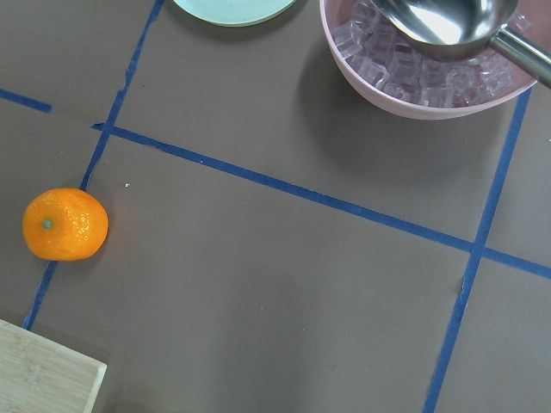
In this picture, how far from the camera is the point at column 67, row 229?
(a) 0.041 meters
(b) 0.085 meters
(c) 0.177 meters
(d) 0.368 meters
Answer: (d)
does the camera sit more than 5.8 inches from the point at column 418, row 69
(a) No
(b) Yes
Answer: (b)
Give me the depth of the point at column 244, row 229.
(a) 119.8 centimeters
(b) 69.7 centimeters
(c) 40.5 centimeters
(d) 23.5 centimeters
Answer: (c)
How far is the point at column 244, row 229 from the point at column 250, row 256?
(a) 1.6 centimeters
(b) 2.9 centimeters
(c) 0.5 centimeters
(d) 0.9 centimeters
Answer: (b)
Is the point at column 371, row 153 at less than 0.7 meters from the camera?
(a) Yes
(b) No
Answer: (a)
